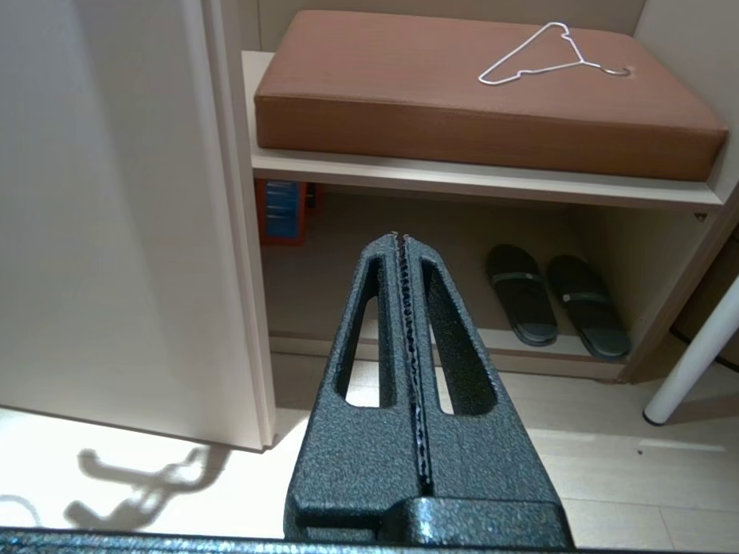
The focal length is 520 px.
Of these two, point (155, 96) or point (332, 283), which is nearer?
point (155, 96)

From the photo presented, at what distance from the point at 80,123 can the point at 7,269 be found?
28.1 centimetres

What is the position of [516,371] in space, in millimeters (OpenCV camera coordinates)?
(287, 187, 1030)

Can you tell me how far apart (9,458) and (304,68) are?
0.81 metres

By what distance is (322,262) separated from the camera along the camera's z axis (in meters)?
1.16

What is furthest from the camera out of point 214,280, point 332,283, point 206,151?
point 332,283

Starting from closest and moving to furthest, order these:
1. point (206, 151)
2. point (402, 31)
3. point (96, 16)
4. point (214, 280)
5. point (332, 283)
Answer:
point (96, 16) < point (206, 151) < point (214, 280) < point (402, 31) < point (332, 283)

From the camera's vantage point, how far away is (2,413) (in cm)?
88.9

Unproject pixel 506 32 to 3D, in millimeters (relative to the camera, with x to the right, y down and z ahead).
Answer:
(261, -470, 997)

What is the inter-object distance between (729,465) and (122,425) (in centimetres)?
106.4

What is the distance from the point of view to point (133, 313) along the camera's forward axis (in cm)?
68.1

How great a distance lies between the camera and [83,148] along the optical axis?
1.715 ft

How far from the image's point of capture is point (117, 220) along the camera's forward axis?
581mm

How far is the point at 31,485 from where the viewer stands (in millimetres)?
804

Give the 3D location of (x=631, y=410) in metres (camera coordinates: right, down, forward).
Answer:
(0.490, 0.250, 0.984)

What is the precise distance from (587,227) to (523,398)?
0.45m

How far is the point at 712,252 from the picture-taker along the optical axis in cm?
81.6

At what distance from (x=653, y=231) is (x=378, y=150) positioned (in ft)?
1.70

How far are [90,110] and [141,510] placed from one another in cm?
61.7

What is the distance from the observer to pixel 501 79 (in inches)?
32.10

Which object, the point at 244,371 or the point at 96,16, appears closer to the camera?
the point at 96,16

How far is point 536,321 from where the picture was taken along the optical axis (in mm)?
1018

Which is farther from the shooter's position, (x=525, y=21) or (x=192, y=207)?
(x=525, y=21)
